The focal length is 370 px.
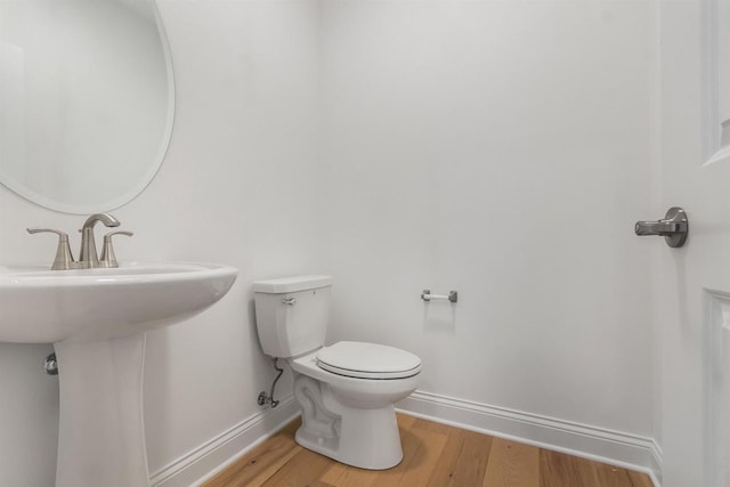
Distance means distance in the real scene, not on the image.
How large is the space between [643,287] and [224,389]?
5.44 ft

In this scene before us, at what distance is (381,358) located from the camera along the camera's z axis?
4.74 ft

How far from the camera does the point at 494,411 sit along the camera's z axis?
5.37 feet

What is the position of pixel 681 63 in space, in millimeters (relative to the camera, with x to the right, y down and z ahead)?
(450, -256, 520)

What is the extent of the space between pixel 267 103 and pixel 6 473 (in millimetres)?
1497

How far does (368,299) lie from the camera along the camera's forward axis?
194 cm

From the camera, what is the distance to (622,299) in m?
1.42

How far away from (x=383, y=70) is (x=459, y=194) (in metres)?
0.78

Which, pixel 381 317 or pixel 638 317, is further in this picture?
pixel 381 317

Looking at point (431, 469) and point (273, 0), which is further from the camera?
point (273, 0)

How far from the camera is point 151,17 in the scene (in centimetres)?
119

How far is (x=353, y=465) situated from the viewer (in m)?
1.41

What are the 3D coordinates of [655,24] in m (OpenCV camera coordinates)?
(1.06, -0.80, 1.34)

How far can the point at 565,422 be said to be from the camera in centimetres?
151

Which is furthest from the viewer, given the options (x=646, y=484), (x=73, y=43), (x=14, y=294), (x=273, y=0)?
(x=273, y=0)

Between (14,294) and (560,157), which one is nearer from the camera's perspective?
(14,294)

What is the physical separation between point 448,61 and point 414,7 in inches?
13.8

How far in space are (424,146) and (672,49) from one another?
4.18ft

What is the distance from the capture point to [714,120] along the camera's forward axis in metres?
0.46

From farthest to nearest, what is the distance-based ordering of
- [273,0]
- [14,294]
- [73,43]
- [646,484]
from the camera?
1. [273,0]
2. [646,484]
3. [73,43]
4. [14,294]

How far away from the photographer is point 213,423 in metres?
1.38

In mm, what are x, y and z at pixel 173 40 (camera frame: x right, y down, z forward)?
(-655, -697, 1254)

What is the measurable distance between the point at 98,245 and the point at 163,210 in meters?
0.22
